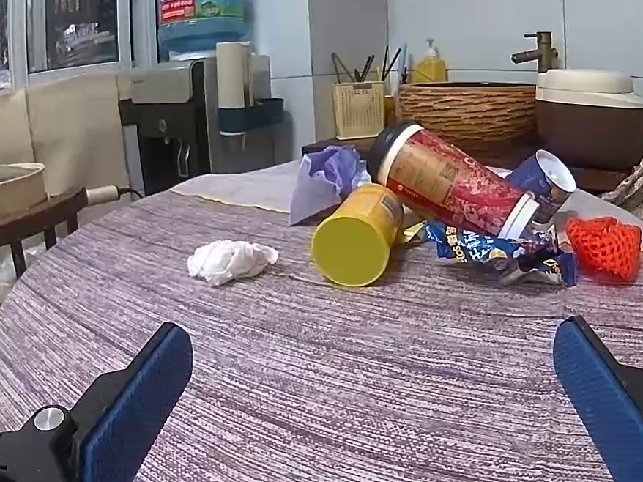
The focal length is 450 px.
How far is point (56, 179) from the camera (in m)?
1.01
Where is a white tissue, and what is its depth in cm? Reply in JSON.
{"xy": [222, 261], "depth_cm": 40.1}
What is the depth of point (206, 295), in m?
0.39
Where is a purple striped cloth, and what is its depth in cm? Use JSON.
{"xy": [377, 469], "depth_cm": 20.3}
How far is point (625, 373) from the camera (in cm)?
8.0
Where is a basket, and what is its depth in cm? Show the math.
Position in the image: (357, 99)
Edge pixels: (333, 111), (384, 109)
Apparent size = √((384 - 333)² + (111 - 109)²) = 51 px
Real size ≈ 13.8 cm
Depth = focal length · real size / apparent size = 450 · 13.8 / 51 = 121.8 cm
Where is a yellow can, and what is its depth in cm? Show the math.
Position in the image: (353, 241)
Edge pixels: (335, 211), (387, 263)
Apparent size = √((387 - 335)² + (263 - 211)²) = 74 px
Real size ≈ 6.4 cm
Depth = focal length · real size / apparent size = 450 · 6.4 / 74 = 38.9 cm
